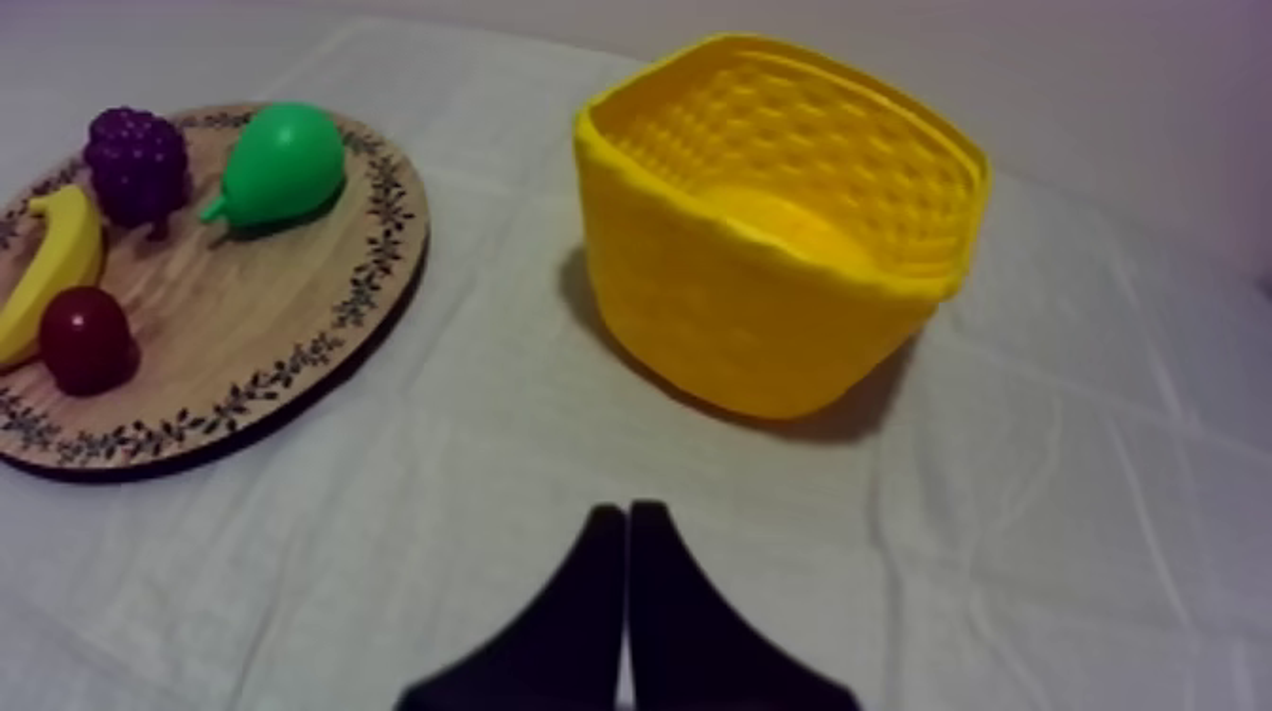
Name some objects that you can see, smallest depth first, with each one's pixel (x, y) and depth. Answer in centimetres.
red plastic fruit: [86, 343]; 25.7 cm
yellow toy banana: [69, 256]; 29.7 cm
round wooden board: [231, 331]; 31.6 cm
purple toy grapes: [137, 159]; 33.1 cm
green toy pear: [286, 163]; 34.9 cm
yellow basket: [769, 222]; 45.7 cm

